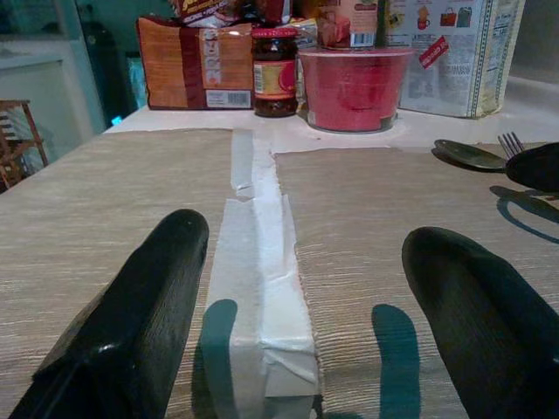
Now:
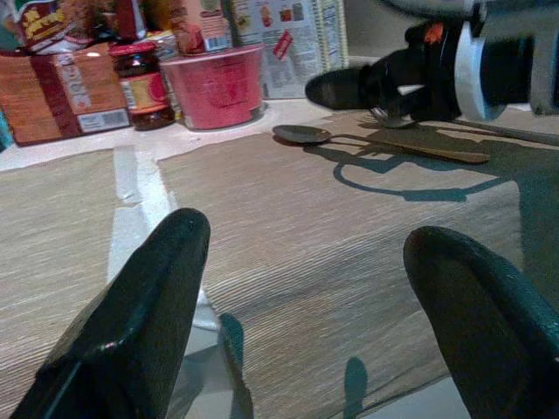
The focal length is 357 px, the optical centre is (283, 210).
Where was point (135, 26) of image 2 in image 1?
[282, 10]
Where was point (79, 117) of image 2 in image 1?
[207, 92]
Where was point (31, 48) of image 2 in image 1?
[183, 20]
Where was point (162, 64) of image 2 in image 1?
[300, 53]
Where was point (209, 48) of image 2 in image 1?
[353, 44]
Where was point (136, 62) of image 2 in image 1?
[274, 47]
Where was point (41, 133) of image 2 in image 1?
[171, 101]
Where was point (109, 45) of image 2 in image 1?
[252, 26]
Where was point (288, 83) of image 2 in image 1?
[427, 95]
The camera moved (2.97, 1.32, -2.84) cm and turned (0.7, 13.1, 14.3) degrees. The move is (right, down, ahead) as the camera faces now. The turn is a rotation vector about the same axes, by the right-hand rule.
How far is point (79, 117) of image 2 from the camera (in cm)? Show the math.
Match in image 1: (207, 92)
Lens distortion: small
With the camera's turn undone = (207, 92) rotated by (-0.7, -13.1, -14.3) degrees = (87, 121)
Disparity in x = 87 - 79 = 8 px, too small to triangulate
Depth by eye ≈ 49.3 cm
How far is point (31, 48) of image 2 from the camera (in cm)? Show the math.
Match in image 1: (183, 20)
Lens distortion: small
With the camera's turn undone = (183, 20) rotated by (-0.7, -13.1, -14.3) degrees = (38, 49)
Disparity in x = 38 - 31 = 7 px, too small to triangulate
Depth by eye ≈ 44.9 cm
